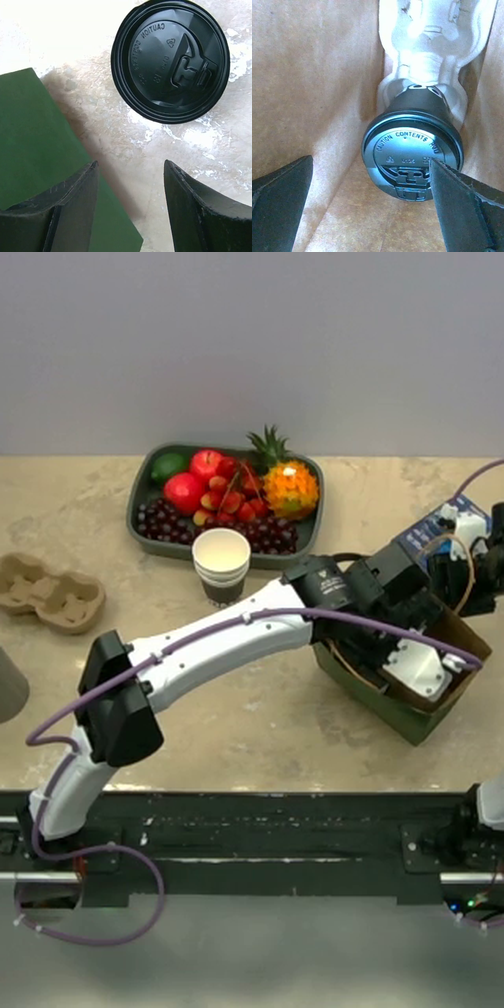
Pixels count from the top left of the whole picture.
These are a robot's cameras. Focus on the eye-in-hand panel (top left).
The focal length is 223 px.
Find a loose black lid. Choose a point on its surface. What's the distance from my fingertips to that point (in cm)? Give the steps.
Where the fingertips would meet: at (130, 165), depth ~ 14.9 cm
Loose black lid: at (170, 59), depth ~ 17.2 cm
Ahead = object depth - fingertip depth = 17.2 - 14.9 = 2.3 cm
Right of the fingertips ~ 3.1 cm
Down from the fingertips ~ -7.9 cm
Distance = sqrt(ahead**2 + right**2 + down**2) = sqrt(2.3**2 + 3.1**2 + (-7.9)**2) = 8.8 cm
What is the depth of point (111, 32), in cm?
19.7
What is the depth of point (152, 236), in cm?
27.6
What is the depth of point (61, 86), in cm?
22.8
